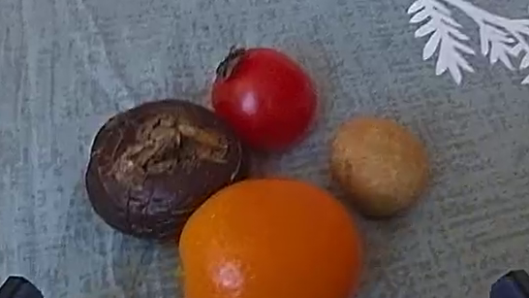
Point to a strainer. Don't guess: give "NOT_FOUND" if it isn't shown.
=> NOT_FOUND
Give the pixel coordinates of a small brown fruit. Don't guess: give "NOT_FOUND" if it isn't shown.
=> (377, 166)
At which pixel can you see the dark wrinkled fruit, and how far away, in mm? Don't guess: give "NOT_FOUND" if it isn't shown.
=> (162, 166), 142 mm
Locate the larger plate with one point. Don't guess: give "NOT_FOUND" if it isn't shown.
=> NOT_FOUND
depth from camera for the small red fruit at (264, 95)
Don't guess: give "NOT_FOUND" if it isn't shown.
=> I'd estimate 161 mm.
